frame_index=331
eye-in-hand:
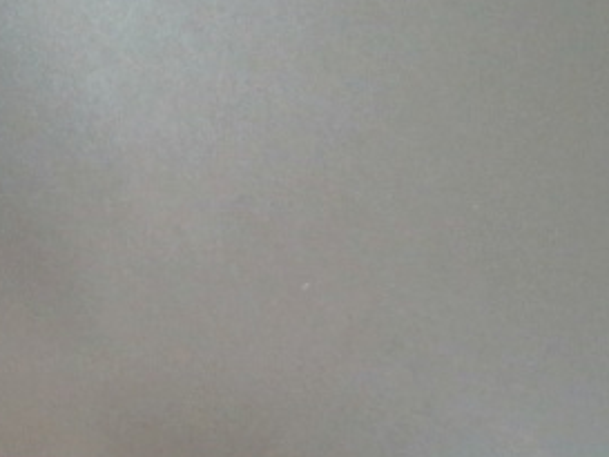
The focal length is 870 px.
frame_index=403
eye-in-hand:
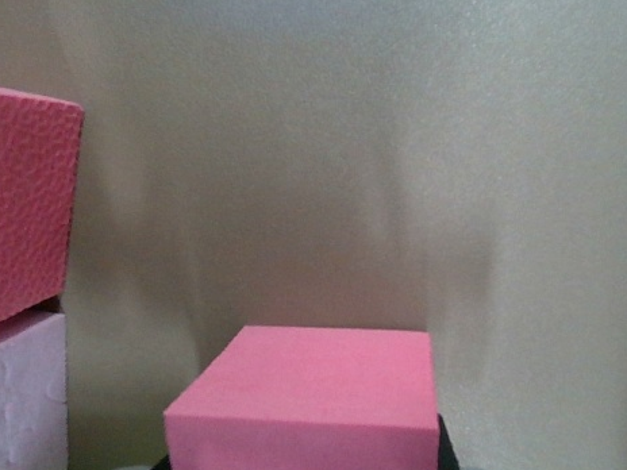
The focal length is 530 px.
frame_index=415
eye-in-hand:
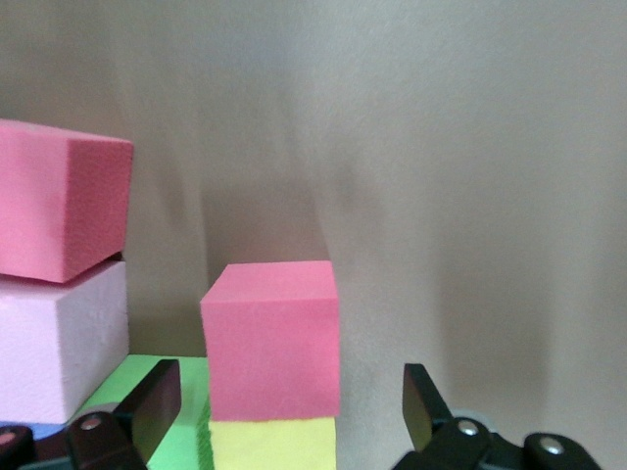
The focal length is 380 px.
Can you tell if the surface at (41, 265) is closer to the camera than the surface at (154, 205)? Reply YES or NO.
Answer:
YES
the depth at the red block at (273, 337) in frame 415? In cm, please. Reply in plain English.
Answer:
Maybe 16.6 centimetres.
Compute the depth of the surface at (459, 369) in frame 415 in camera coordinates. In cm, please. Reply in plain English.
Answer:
Approximately 23.7 centimetres.
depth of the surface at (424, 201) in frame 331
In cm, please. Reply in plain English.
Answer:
33.5 centimetres from the camera.
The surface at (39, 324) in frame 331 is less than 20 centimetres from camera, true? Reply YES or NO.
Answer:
NO
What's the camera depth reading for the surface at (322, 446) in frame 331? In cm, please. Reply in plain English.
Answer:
Looks like 33.2 centimetres.
